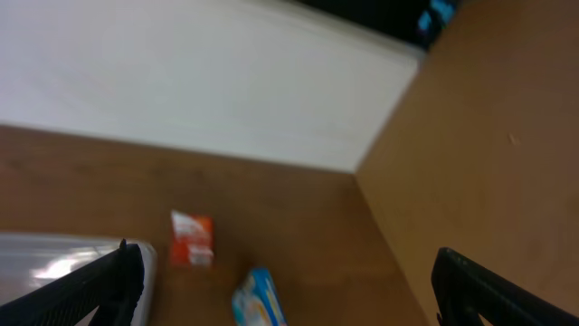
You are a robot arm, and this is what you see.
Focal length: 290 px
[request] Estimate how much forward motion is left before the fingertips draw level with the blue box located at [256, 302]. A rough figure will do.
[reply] 22 cm
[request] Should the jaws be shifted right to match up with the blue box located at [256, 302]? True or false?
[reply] false
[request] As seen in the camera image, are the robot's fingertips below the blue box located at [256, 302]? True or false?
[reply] false
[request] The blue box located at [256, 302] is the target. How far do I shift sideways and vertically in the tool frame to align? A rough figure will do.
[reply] left 4 cm and down 28 cm
